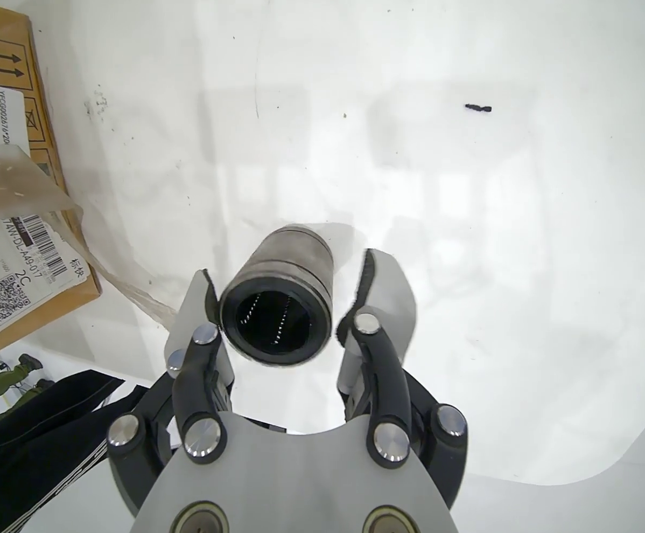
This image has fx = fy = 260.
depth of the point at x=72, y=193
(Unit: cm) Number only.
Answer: 20.3
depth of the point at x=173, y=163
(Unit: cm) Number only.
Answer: 17.6
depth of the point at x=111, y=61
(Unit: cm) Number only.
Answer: 15.6
